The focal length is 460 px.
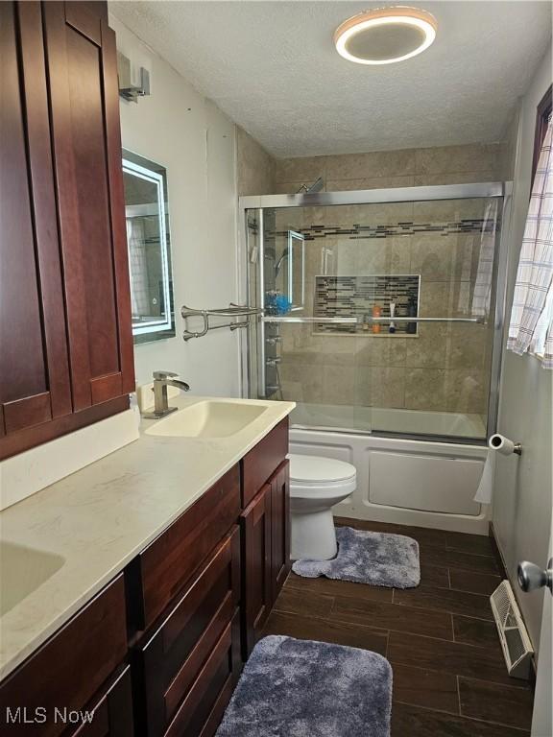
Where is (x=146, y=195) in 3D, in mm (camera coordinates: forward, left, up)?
(1933, 541, 721)

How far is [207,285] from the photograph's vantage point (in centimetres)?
256

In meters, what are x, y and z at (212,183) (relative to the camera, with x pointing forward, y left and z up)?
(2.57, 0.35, 1.02)

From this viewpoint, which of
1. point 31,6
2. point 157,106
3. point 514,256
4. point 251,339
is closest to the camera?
point 31,6

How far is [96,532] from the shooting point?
3.15 ft

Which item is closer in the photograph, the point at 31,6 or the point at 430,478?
the point at 31,6

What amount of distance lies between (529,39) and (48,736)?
2.59 metres

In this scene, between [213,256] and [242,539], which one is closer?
[242,539]

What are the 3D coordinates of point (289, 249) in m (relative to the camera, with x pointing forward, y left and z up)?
(3.30, -0.09, 0.84)

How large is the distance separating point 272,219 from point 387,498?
1.96m

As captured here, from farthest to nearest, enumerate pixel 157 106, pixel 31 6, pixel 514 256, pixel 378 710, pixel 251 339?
pixel 251 339, pixel 514 256, pixel 157 106, pixel 378 710, pixel 31 6

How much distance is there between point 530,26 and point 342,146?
1590mm

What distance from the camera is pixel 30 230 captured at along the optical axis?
1.07m

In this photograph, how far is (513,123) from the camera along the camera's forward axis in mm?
2639

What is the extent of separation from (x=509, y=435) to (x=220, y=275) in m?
1.78

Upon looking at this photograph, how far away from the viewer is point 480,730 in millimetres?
1483

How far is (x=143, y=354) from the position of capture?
6.42 feet

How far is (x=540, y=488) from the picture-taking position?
5.53 feet

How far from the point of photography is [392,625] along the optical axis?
196 centimetres

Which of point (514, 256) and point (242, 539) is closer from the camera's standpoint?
point (242, 539)

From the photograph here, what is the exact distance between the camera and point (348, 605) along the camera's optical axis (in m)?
2.08

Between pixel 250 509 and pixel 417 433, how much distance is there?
165 cm

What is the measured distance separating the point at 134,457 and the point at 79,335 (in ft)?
1.31
